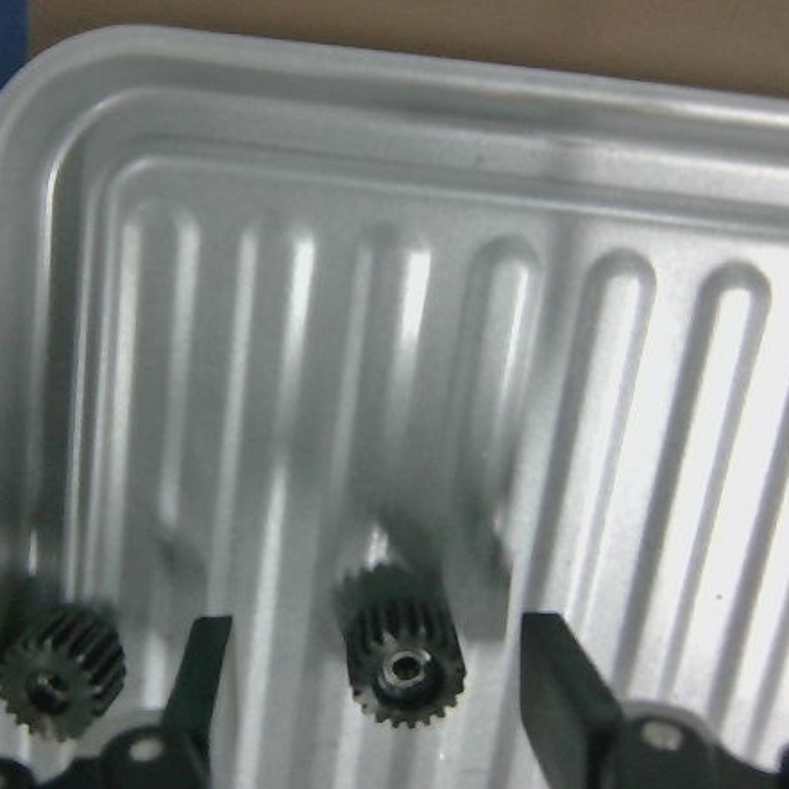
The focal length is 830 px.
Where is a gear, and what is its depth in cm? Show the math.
Position in the image: (58, 673)
Endpoints: (25, 632), (100, 713)
Size in the image = √((100 − 25)² + (713 − 632)²) = 110 px
Actual size ≈ 2.0 cm
Depth = focal length × actual size ÷ size in the image = 830 × 2.0 ÷ 110 = 15.1 cm
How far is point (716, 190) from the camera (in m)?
0.143
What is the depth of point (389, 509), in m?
0.157
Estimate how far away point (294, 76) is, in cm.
13.1
